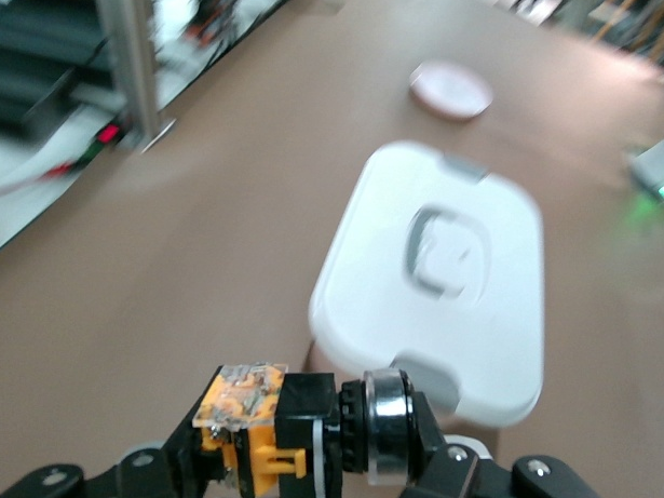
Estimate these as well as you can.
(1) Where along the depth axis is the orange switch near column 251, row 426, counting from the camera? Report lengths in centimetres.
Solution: Approx. 11.8 cm.
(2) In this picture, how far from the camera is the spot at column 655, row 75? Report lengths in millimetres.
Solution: Approx. 1425 mm.
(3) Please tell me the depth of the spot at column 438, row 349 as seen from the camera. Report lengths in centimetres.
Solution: Approx. 38.7 cm.
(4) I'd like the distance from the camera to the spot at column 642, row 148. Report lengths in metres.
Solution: Approx. 1.072 m.
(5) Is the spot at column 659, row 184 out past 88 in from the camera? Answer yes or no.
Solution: No.
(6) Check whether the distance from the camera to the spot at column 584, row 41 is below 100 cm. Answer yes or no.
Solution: No.
